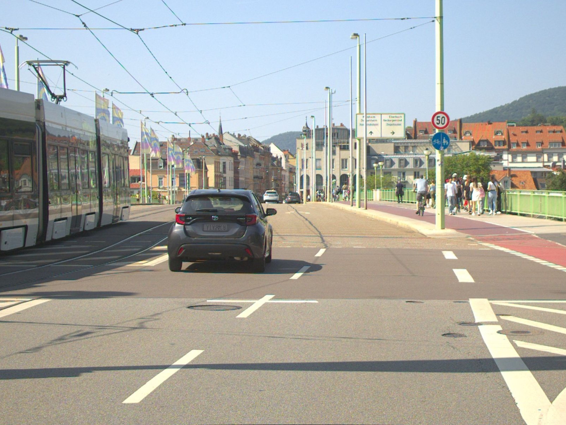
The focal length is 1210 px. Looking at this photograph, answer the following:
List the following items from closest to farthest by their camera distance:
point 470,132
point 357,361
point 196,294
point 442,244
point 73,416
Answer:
point 73,416 < point 357,361 < point 196,294 < point 442,244 < point 470,132

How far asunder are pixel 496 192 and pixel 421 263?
1056 inches

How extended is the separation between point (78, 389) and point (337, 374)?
2186 millimetres

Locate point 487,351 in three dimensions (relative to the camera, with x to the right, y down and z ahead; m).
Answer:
(1.95, 1.32, 11.57)

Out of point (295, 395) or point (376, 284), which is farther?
point (376, 284)

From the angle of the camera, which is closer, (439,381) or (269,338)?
(439,381)

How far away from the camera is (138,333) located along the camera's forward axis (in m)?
12.7

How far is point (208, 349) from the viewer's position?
451 inches

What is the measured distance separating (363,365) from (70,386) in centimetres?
267

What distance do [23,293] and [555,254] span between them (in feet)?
48.6

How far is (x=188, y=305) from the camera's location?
617 inches

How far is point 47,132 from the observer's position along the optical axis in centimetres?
2807

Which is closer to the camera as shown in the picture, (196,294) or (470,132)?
(196,294)

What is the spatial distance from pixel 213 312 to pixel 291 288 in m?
3.53

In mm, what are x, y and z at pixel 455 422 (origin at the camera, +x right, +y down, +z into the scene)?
(1136, 1375, 7995)

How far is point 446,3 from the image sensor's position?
38.6 metres

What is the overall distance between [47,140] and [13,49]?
42.8m

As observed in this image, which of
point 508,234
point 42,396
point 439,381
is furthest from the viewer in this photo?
point 508,234

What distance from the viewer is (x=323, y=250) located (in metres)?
28.0

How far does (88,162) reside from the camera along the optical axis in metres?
34.2

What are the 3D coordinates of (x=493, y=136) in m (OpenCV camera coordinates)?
(6.68, -2.39, 38.40)

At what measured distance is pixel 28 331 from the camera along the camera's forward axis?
1268 cm

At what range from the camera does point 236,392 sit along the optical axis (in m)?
9.07
